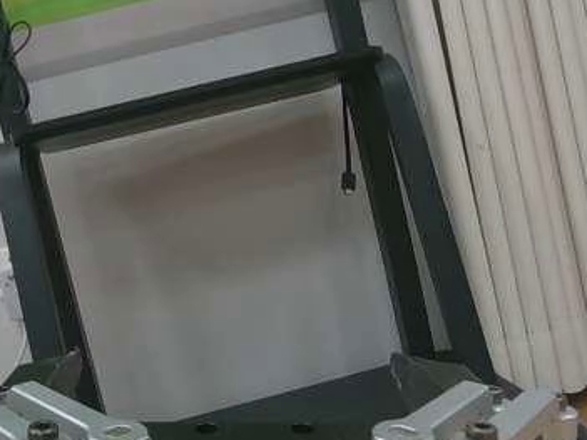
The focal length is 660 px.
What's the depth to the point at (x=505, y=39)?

Roughly 99.8 centimeters

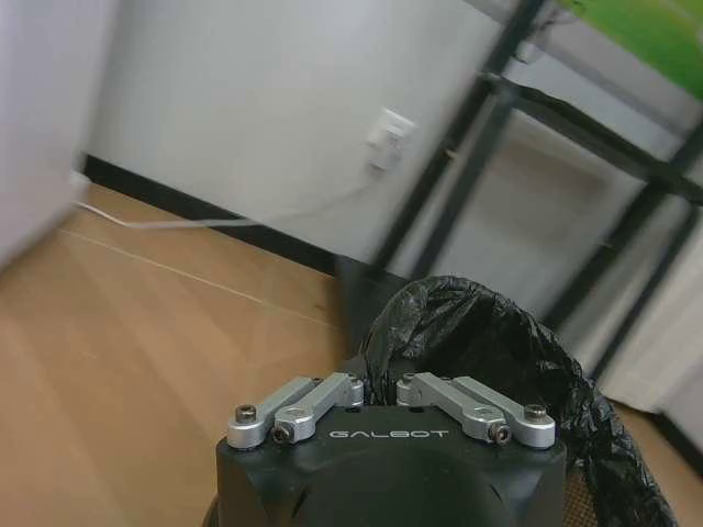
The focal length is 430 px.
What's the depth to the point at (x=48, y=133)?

Roughly 57.5 centimeters

